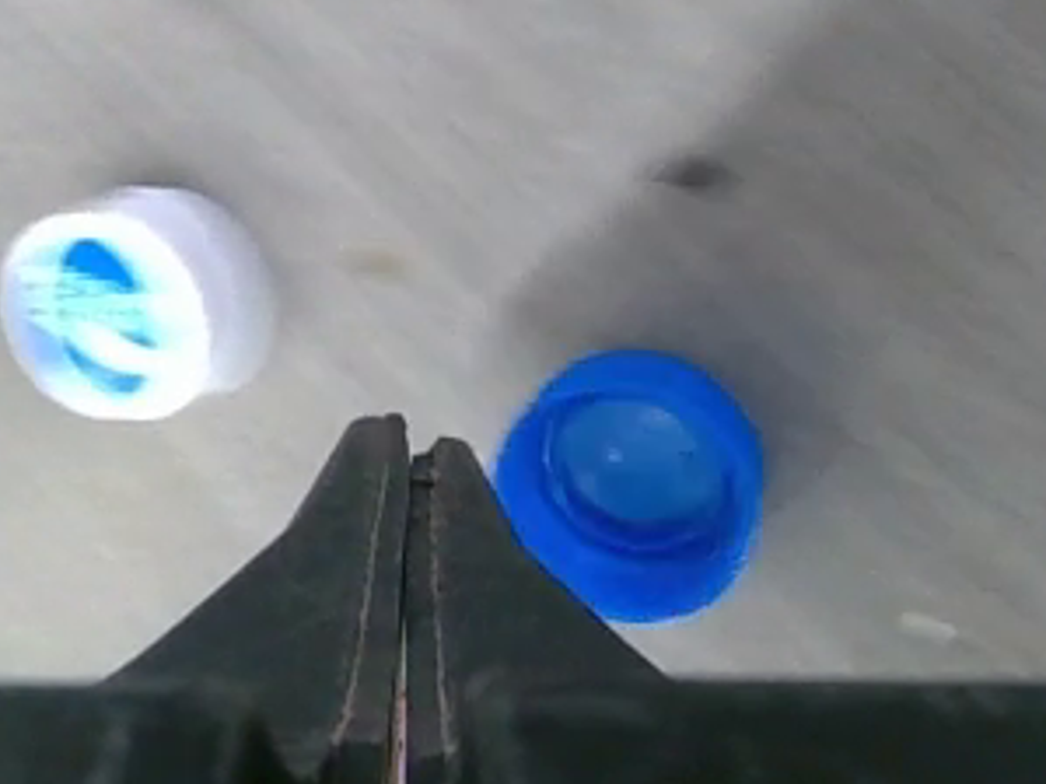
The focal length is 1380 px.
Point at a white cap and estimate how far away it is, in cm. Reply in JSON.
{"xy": [134, 295], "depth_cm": 17.8}
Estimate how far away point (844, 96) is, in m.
0.143
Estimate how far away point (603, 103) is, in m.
0.156
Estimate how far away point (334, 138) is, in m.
0.175
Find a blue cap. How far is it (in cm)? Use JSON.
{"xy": [631, 467], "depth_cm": 15.9}
